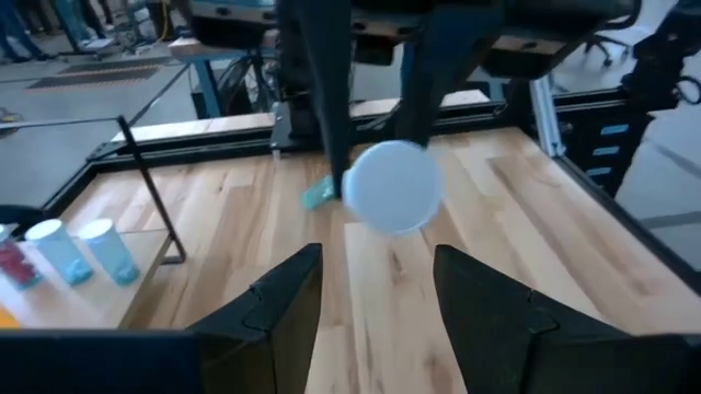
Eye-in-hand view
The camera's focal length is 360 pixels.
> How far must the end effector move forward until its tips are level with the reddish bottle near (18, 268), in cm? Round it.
Along the tool axis, the reddish bottle near (18, 268) sits beyond the tool tip by 18 centimeters.
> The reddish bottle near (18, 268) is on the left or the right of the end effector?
To line up with the reddish bottle near (18, 268), the gripper must shift left.
